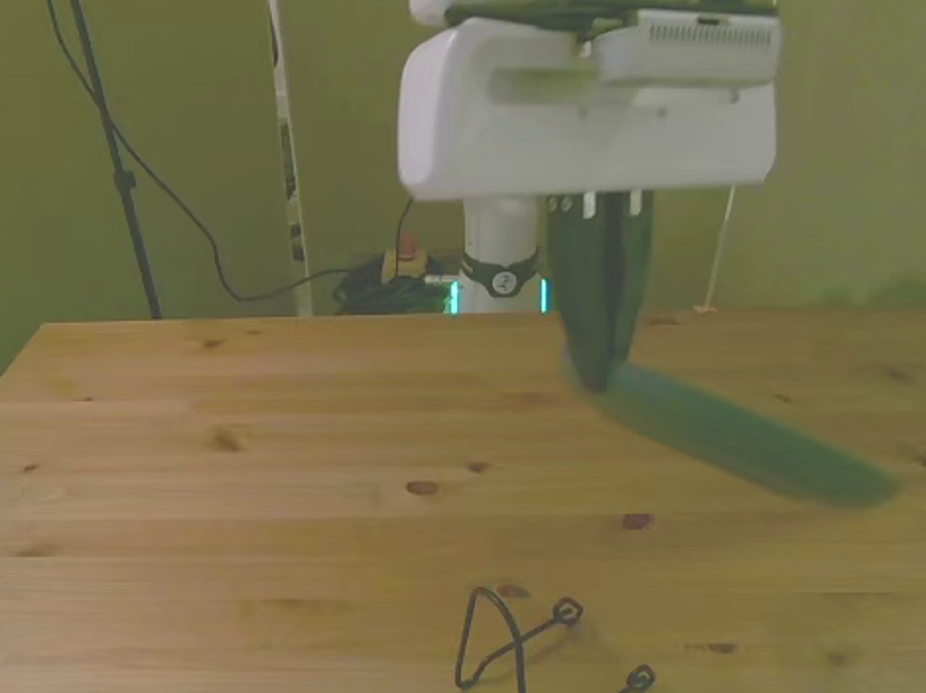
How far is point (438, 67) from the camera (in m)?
0.31
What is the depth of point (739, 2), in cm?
37.8
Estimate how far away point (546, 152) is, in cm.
34.0
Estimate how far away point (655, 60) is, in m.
0.35
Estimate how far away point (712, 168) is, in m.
0.37
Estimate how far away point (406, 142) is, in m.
0.33
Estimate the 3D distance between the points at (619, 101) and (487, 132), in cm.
7.0
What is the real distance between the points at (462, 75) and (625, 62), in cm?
8.5
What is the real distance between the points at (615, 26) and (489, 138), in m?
0.07
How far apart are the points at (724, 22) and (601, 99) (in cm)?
9.1
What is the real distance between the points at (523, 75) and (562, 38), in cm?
2.1
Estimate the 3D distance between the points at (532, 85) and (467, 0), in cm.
5.0
